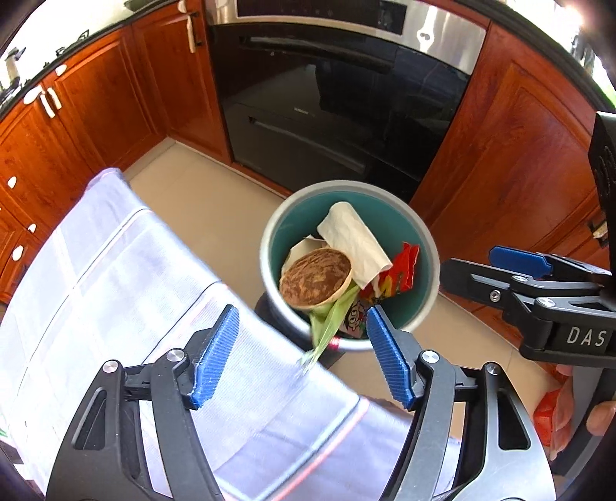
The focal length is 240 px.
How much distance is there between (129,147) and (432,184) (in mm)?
1170

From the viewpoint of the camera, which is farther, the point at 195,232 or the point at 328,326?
the point at 195,232

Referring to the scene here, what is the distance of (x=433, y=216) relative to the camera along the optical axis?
1.494 ft

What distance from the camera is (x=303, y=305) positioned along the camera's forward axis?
29.1 cm

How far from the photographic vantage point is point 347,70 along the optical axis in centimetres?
32.0

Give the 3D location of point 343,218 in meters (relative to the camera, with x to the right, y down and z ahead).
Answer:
(0.059, -0.046, 0.334)

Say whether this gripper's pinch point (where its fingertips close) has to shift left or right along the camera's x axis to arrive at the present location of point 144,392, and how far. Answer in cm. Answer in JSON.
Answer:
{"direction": "left", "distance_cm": 5.5}

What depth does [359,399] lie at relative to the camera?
15.9 centimetres

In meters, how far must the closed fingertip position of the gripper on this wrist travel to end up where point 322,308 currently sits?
0.12

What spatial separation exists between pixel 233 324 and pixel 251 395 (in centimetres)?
9.2

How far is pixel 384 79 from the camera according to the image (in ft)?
0.98

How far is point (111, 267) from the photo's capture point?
0.20 meters

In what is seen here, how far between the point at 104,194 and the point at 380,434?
0.45 m

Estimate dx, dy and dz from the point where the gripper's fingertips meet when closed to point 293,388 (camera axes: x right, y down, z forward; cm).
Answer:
(-0.6, 7.3, 3.3)

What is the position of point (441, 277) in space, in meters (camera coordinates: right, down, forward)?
(0.075, 0.014, 0.111)

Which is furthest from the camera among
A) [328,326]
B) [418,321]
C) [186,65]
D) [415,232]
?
[186,65]

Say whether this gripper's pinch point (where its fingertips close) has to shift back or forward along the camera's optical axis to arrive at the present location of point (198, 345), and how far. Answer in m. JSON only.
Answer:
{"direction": "back", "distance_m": 0.049}

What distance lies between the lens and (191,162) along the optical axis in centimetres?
94.3

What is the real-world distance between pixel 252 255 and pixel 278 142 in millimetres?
357

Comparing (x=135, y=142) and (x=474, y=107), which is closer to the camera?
(x=474, y=107)

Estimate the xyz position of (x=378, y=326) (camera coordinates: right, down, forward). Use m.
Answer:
(0.035, 0.034, 0.099)

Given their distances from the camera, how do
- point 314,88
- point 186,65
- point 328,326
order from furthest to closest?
point 186,65 > point 314,88 > point 328,326

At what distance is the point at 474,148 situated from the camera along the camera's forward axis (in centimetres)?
28.6

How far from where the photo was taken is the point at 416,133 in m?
0.34

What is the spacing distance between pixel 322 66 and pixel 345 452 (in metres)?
0.54

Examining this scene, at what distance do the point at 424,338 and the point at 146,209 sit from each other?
0.75 metres

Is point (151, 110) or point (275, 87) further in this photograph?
point (151, 110)
